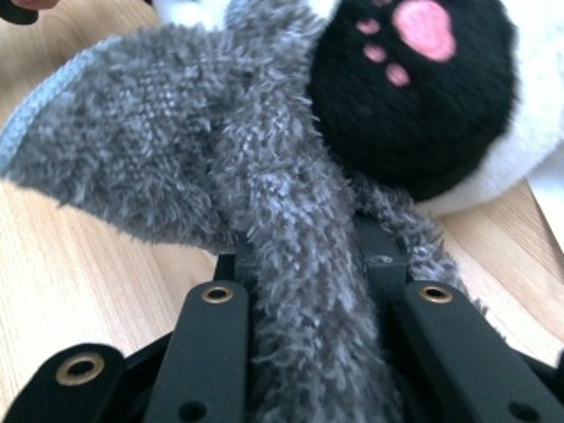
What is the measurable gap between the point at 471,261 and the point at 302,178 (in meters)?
0.117

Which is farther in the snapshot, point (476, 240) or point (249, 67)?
point (476, 240)

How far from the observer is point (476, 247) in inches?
6.71

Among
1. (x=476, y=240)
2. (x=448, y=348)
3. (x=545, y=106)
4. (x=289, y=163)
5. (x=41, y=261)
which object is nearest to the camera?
(x=448, y=348)

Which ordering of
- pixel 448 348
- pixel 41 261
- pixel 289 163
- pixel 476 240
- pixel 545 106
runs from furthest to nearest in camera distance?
pixel 41 261, pixel 476 240, pixel 545 106, pixel 289 163, pixel 448 348

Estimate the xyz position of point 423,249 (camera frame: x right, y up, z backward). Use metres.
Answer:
(0.037, -0.010, -0.101)

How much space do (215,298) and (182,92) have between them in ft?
0.174

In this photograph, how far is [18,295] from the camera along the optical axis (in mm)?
194

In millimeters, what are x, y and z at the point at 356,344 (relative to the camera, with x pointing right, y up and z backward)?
(13, -23, -67)

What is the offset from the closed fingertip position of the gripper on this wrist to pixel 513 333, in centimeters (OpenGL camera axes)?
(8.6, -4.2, -4.0)

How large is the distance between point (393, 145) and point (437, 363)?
0.222 feet

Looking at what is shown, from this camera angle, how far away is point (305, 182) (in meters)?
0.086

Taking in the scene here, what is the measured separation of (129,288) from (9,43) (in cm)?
25.0

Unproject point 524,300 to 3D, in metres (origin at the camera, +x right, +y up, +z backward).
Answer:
(0.099, -0.036, -0.158)

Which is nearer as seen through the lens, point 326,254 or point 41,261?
point 326,254

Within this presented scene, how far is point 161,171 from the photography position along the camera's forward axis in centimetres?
9.8

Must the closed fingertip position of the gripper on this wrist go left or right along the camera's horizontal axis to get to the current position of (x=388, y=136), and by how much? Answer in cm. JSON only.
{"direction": "right", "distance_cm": 2.4}

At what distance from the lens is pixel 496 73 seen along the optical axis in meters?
0.103

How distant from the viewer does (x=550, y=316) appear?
15.4 cm

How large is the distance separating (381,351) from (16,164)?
0.090 meters

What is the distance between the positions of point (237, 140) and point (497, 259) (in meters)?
0.133

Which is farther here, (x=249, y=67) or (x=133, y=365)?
(x=249, y=67)

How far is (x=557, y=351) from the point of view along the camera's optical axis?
148 millimetres

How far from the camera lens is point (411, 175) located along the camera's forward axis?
0.095m

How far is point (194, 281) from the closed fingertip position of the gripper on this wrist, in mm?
89

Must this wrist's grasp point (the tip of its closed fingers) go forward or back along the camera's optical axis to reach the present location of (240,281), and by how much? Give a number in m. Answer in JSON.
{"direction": "back", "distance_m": 0.032}

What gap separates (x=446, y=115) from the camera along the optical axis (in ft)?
0.345
